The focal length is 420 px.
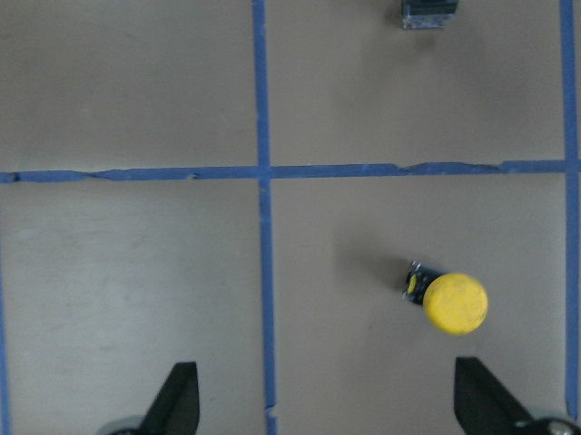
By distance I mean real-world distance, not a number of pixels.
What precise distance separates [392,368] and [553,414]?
0.14 meters

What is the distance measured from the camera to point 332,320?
1.148 feet

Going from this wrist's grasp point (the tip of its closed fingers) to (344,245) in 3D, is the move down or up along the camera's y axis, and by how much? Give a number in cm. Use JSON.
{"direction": "up", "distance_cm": 3.6}

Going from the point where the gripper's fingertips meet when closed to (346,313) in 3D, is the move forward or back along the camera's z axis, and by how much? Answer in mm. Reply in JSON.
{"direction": "forward", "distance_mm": 188}

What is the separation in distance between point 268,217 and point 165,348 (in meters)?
0.14

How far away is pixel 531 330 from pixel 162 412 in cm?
32.4

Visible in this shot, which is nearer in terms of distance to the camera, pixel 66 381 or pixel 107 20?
pixel 107 20

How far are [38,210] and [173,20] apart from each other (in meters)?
0.20

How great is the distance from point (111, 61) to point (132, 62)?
18 millimetres

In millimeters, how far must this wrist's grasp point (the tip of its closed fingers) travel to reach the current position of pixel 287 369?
208

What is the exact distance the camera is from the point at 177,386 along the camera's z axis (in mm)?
128

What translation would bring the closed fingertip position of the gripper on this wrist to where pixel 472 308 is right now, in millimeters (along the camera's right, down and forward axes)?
(100, -2, 101)

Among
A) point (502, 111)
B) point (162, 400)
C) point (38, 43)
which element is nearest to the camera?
point (162, 400)

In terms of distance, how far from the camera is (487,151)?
331 mm

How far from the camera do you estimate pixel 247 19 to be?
337 mm

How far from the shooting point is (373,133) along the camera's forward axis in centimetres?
33.6

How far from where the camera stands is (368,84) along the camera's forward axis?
1.094 ft

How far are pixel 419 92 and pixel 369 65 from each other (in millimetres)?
45

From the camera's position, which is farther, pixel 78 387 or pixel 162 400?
pixel 78 387

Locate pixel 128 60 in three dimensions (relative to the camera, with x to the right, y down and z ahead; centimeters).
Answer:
(-13.5, -13.1, 34.7)

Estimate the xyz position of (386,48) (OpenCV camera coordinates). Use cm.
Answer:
(7.4, -13.4, 33.0)

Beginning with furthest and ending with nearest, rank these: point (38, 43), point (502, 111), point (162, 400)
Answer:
1. point (38, 43)
2. point (502, 111)
3. point (162, 400)

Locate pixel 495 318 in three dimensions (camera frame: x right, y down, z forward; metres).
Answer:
(0.165, 0.081, 0.341)

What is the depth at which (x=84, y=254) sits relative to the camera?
362 mm

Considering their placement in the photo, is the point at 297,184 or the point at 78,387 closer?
the point at 297,184

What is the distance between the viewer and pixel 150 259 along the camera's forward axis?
35.8 centimetres

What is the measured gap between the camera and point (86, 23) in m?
0.35
